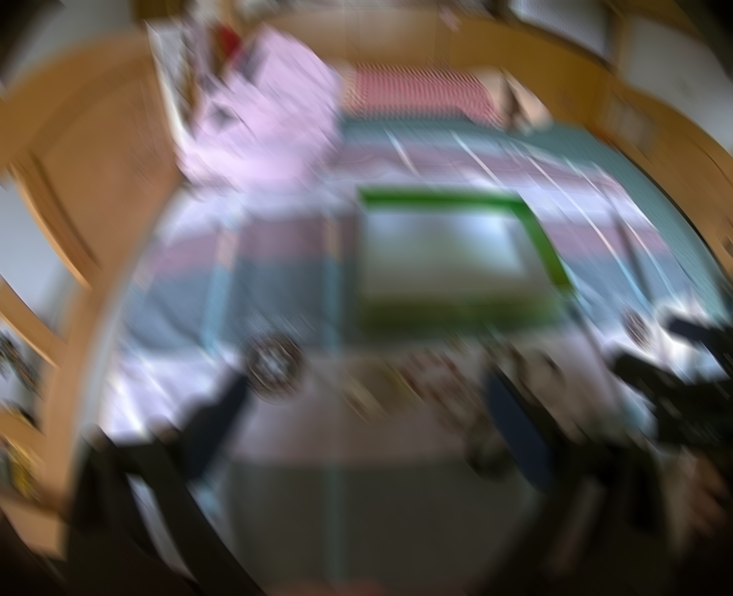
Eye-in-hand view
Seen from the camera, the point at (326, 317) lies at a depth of 36 centimeters.
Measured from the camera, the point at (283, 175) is 51 centimeters away.
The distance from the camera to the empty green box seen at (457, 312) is 31 centimeters.
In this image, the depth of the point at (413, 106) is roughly 84 centimeters.
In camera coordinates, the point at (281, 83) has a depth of 55 centimeters.
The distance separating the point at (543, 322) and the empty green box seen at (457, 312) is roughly 15 centimeters.
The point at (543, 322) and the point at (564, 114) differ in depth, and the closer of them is the point at (543, 322).
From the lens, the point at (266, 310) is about 36 centimeters away.
